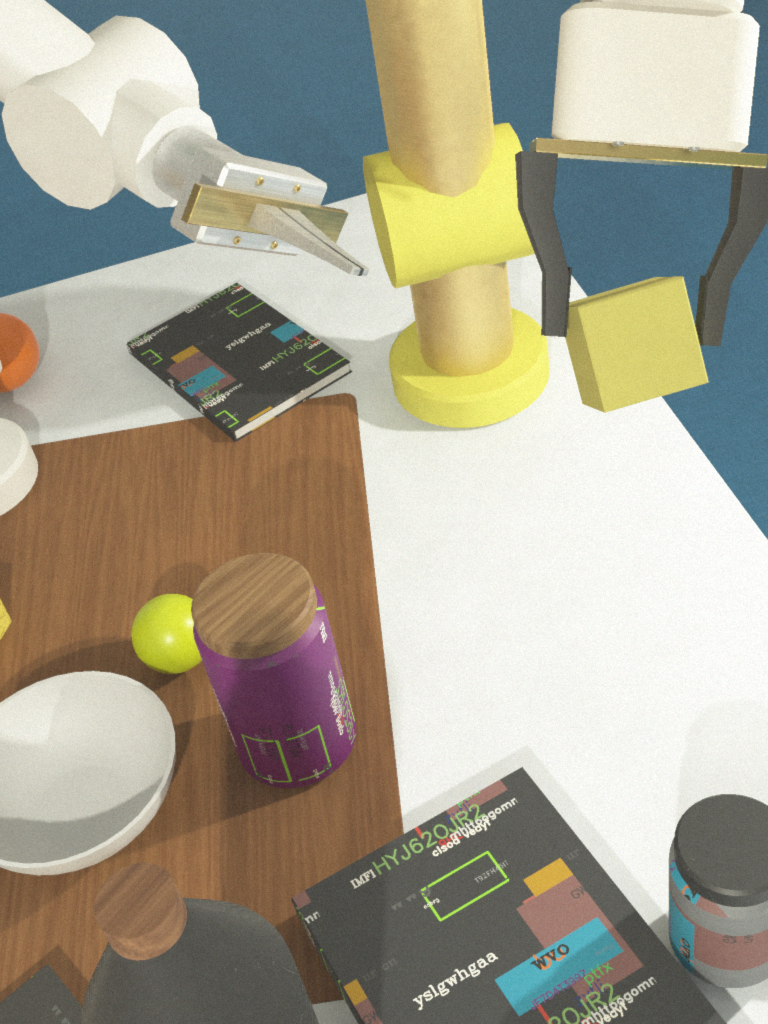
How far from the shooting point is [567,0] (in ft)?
11.829

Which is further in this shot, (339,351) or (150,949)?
(339,351)

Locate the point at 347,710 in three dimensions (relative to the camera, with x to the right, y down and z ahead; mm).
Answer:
(-24, 129, 870)

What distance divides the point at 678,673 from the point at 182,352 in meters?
0.560

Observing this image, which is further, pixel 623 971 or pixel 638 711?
pixel 638 711

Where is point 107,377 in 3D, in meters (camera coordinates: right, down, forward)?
(-0.255, -0.124, 1.233)

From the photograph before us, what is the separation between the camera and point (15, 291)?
2.968 metres

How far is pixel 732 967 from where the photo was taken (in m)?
0.720

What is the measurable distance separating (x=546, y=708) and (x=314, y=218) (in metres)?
0.355

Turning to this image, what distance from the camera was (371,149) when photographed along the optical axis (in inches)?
125.49

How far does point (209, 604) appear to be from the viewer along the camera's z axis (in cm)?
80.3

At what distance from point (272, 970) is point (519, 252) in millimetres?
649

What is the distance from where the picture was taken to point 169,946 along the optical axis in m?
0.481

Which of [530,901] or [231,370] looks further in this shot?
[231,370]

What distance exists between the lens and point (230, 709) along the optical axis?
82.8cm

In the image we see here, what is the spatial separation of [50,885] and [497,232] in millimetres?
556

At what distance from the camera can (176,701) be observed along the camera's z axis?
3.102 ft
